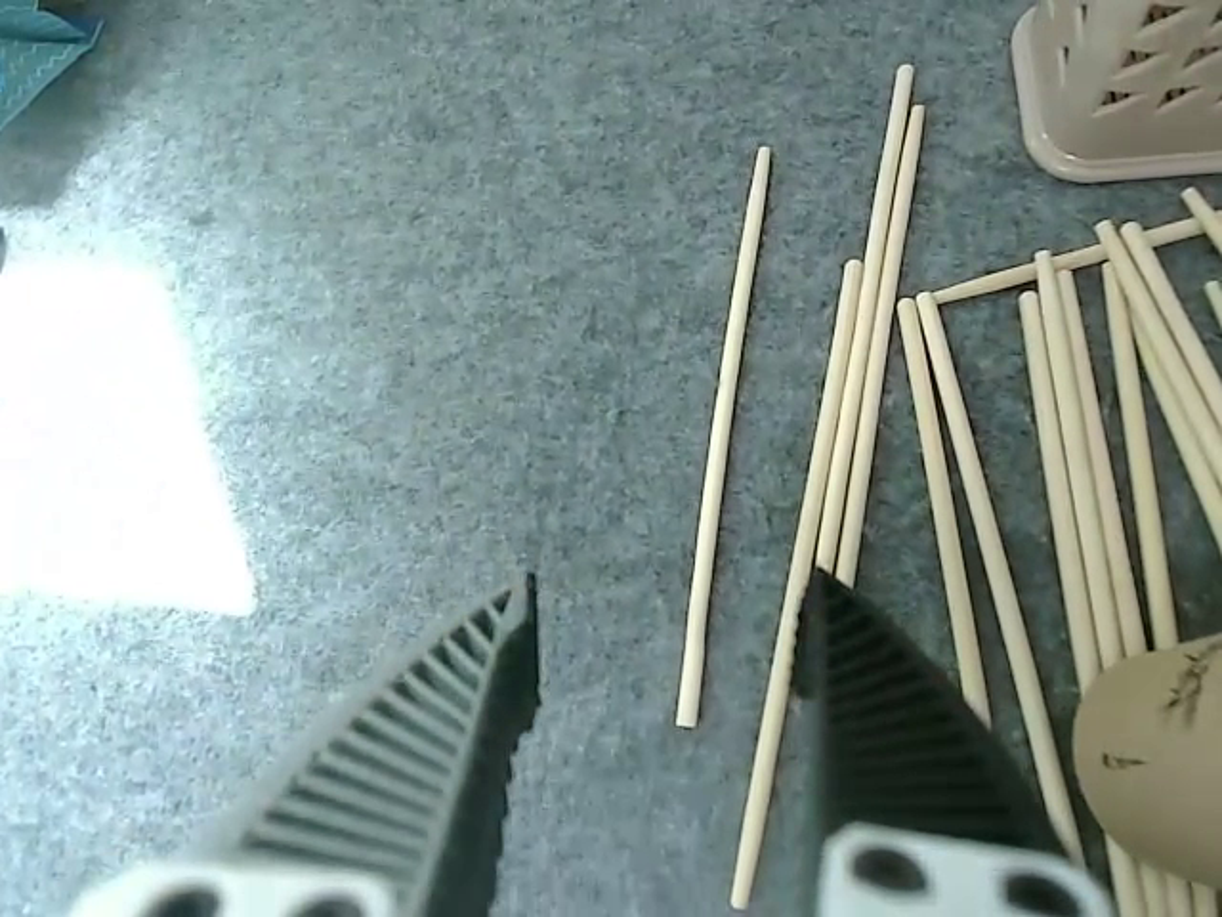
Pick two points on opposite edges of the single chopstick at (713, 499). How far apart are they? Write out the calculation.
True size ≈ 19.2 cm
Edge pixels: (684, 727), (760, 147)
Apparent size = sqrt((760 - 684)^2 + (727 - 147)^2) = 585 px
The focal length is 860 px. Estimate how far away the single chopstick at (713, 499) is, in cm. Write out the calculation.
Distance from the camera = focal length * true size / apparent size = 860 * 19.2 / 585 = 28.2 cm
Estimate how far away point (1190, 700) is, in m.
0.178
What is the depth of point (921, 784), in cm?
8.6
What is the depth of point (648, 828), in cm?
23.9
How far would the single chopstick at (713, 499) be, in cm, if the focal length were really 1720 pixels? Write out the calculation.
Distance from the camera = focal length * true size / apparent size = 1720 * 19.2 / 585 = 56.5 cm
